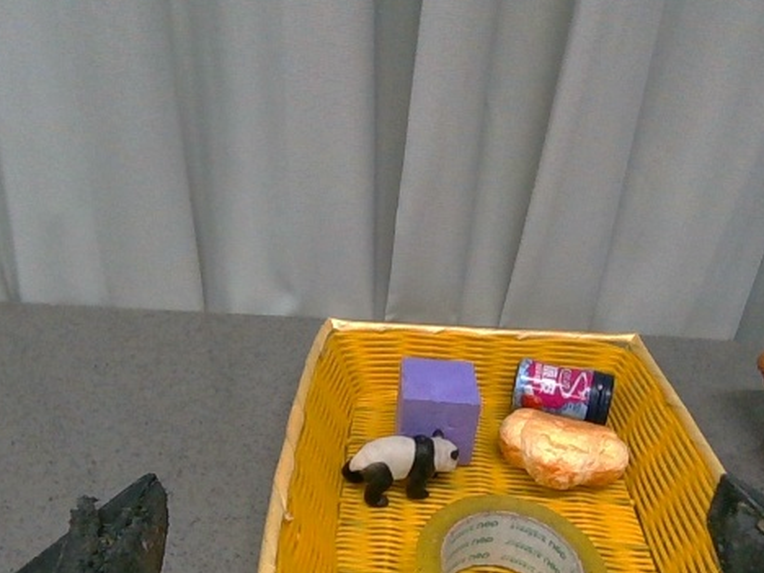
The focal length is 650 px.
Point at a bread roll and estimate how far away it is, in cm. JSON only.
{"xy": [565, 453], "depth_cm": 46.6}
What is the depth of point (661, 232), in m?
0.653
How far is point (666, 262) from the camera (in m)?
0.672
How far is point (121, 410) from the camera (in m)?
0.569
